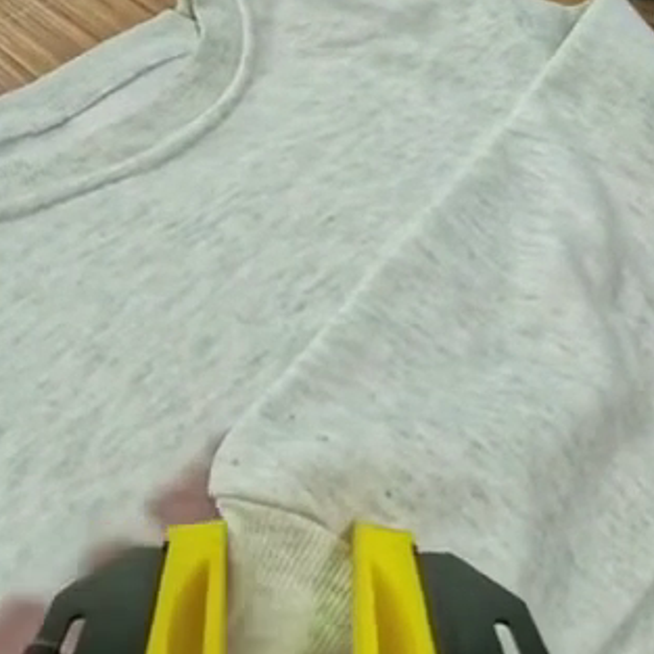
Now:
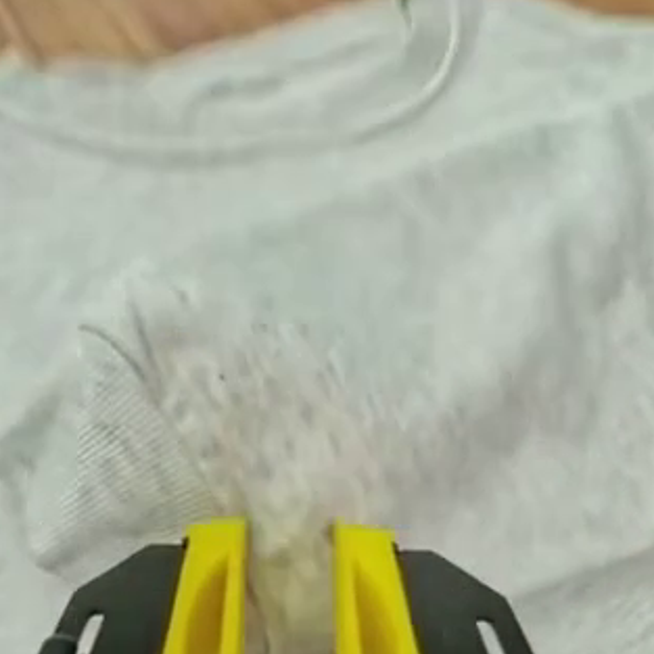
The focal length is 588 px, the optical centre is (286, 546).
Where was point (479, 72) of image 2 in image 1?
[281, 68]
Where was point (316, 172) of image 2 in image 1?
[118, 207]
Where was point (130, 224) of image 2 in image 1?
out of view
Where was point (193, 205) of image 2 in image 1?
out of view
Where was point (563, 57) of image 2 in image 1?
[368, 38]
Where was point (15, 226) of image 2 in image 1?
out of view
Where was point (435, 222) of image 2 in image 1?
[254, 234]
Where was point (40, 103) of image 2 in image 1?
out of view
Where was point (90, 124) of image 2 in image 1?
out of view
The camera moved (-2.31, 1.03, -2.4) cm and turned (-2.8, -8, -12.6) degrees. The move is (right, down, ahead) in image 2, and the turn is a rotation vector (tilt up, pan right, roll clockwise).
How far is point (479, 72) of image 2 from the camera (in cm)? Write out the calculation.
Same point in image 1: (281, 68)
Lens distortion: too large to triangulate
Depth by eye ≈ 28.6 cm
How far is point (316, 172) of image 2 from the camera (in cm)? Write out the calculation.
Same point in image 1: (118, 207)
Lens distortion: too large to triangulate
Depth by eye ≈ 26.6 cm
